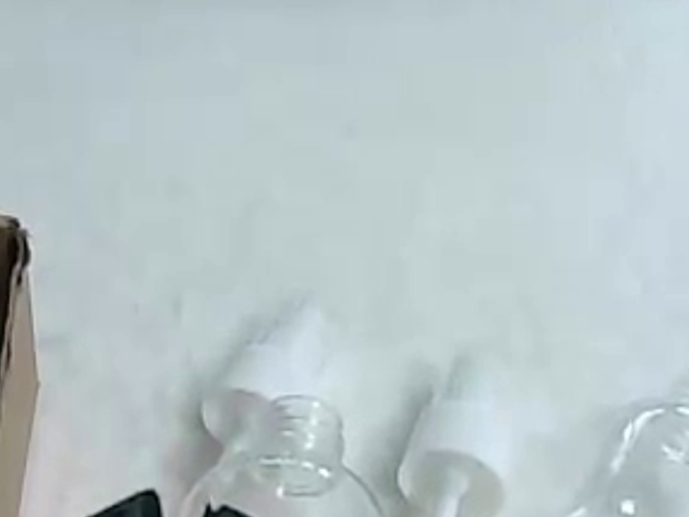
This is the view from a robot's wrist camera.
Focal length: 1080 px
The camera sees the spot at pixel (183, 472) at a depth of 266 millimeters.
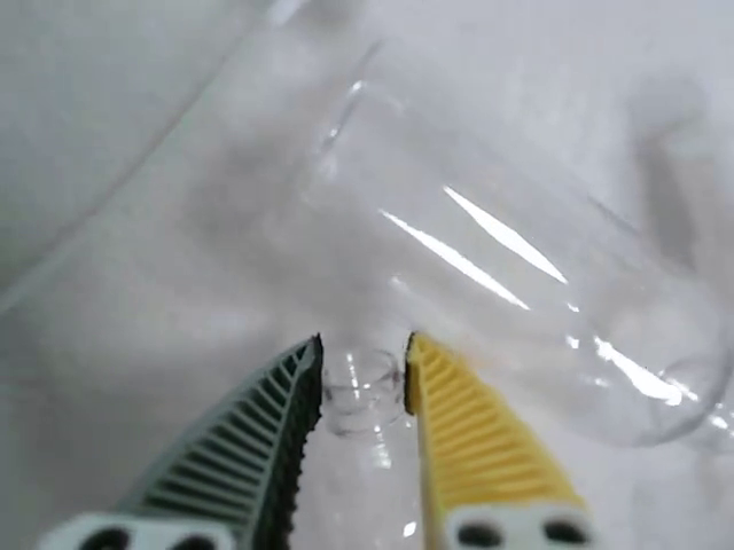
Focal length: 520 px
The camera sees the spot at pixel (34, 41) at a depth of 115 millimeters.
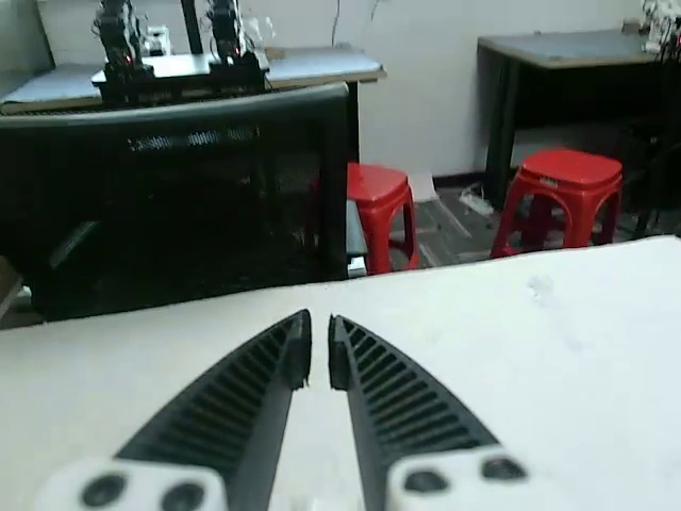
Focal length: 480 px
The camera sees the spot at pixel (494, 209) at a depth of 2361 millimeters.
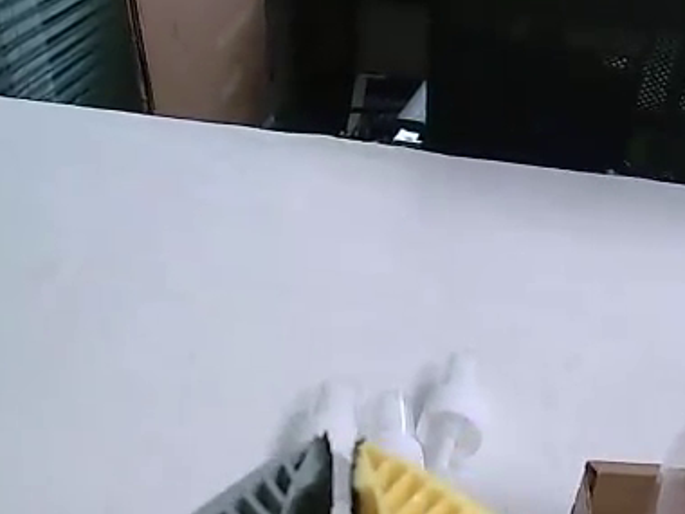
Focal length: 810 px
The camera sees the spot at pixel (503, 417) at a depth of 322 millimeters.
